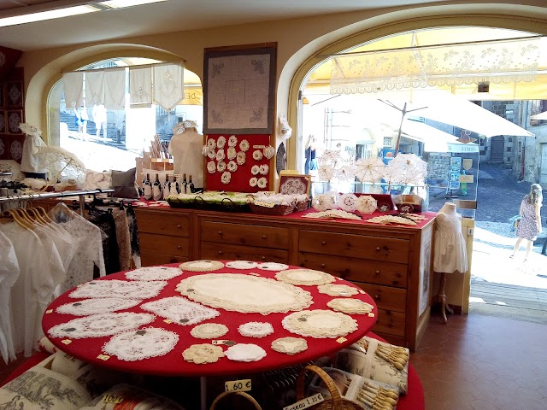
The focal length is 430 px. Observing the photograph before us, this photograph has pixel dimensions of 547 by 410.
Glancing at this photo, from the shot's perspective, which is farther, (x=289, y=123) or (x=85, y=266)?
(x=289, y=123)

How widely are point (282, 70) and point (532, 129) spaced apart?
2774 mm

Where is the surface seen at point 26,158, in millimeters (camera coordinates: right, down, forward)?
(-3473, -656, 6117)

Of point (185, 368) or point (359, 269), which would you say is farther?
point (359, 269)

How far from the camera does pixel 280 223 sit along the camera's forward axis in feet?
12.5

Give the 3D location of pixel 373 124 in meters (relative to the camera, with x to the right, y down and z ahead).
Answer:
(1.17, -0.94, 5.07)

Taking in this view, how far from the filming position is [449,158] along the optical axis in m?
4.81

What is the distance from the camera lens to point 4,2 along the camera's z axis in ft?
13.7

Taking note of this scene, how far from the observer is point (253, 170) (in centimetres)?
472

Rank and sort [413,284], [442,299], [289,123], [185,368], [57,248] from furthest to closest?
[289,123] → [442,299] → [413,284] → [57,248] → [185,368]

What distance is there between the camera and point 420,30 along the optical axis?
428 centimetres

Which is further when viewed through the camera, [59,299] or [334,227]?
[334,227]

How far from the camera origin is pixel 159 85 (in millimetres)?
5457

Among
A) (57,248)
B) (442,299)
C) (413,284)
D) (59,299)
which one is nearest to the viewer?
(59,299)

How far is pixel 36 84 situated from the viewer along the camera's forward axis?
20.7 ft

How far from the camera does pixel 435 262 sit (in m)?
3.95

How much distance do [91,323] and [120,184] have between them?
11.9 ft

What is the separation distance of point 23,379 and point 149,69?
4.55 metres

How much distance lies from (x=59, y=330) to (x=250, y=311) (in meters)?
0.77

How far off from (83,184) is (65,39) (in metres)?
1.85

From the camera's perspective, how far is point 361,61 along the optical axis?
449cm

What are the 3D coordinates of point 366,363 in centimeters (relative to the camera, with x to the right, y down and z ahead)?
(42, 72, 197)

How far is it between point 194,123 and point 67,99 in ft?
7.52
